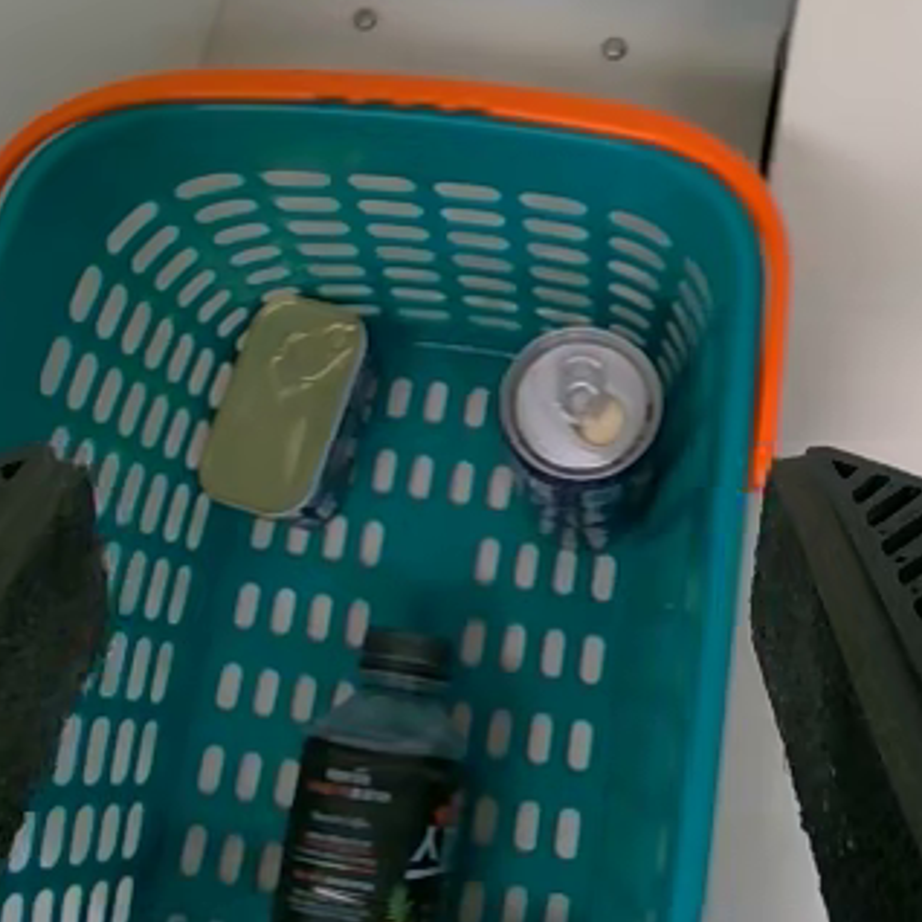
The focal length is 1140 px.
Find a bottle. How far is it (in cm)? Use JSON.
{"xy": [360, 874], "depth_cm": 42.6}
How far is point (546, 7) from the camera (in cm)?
60.6
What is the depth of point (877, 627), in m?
0.092
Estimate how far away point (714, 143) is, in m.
0.370
